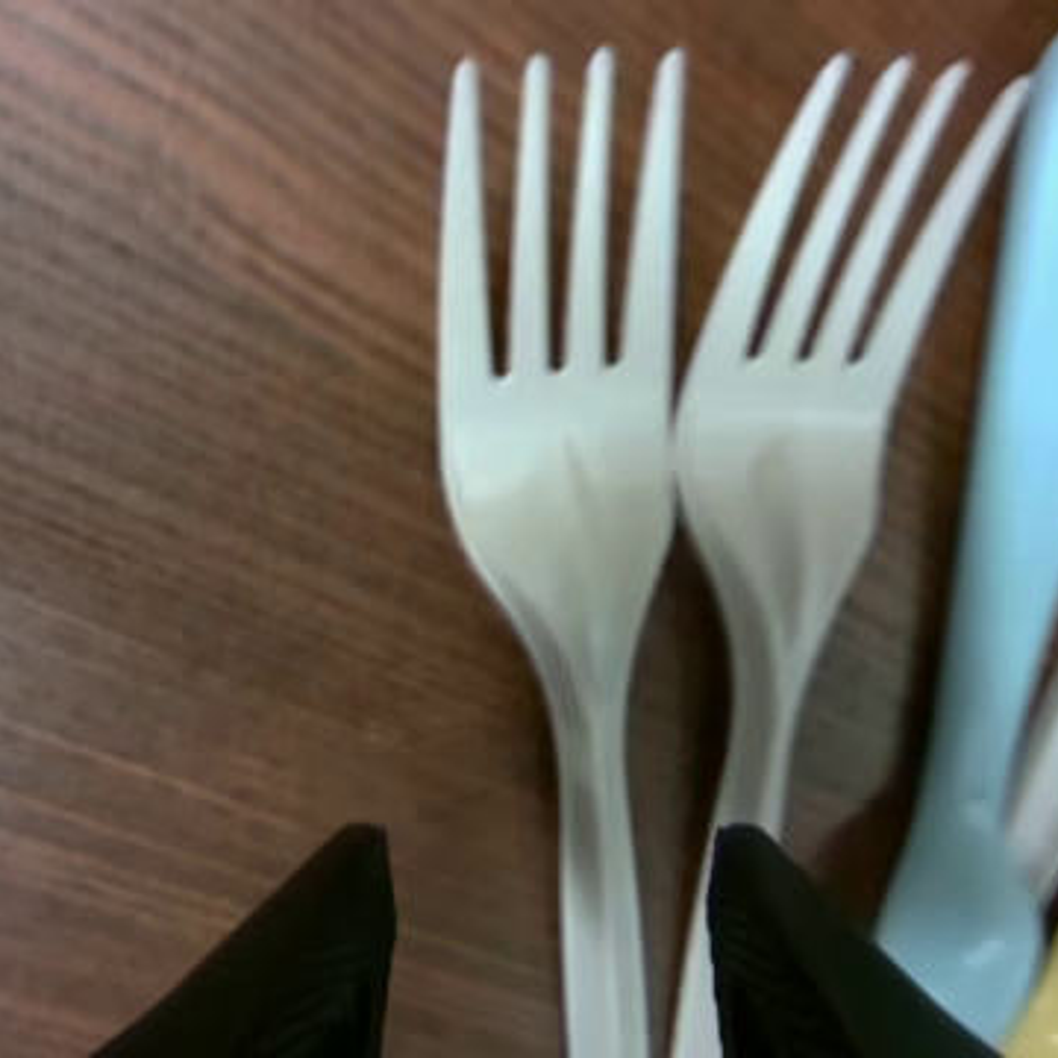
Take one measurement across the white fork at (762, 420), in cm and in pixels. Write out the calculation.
True size: about 2.6 cm
Endpoints: (683, 394), (881, 460)
Size in the image = sqrt((881 - 683)^2 + (460 - 394)^2) = 209 px
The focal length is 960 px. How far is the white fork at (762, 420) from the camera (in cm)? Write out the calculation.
Depth = focal length * true size / size in the image = 960 * 2.6 / 209 = 11.9 cm
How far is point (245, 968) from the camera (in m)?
0.064
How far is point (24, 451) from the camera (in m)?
0.103
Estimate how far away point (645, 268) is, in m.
0.108
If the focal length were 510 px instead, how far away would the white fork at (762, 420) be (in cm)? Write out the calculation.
Depth = focal length * true size / size in the image = 510 * 2.6 / 209 = 6.3 cm
